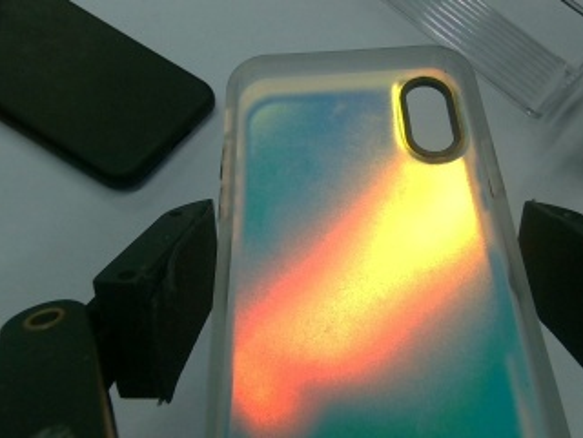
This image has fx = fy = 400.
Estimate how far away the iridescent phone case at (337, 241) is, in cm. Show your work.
Real size: about 6.4 cm
Opposite edges: (219, 241), (516, 241)
Size in pixels = 516 - 219 = 297 px
Distance from the camera = focal length * real size / size in pixels = 400 * 6.4 / 297 = 8.6 cm
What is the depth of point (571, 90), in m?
0.325
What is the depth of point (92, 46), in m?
0.205
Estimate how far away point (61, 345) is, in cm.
5.8
